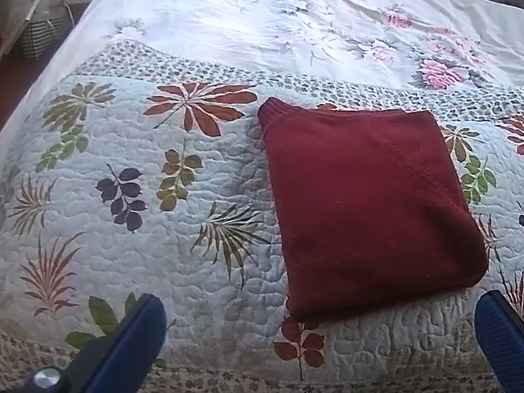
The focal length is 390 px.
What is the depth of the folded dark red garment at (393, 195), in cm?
47.4
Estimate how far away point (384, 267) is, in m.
0.404
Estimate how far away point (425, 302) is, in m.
0.434
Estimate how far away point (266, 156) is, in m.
0.507
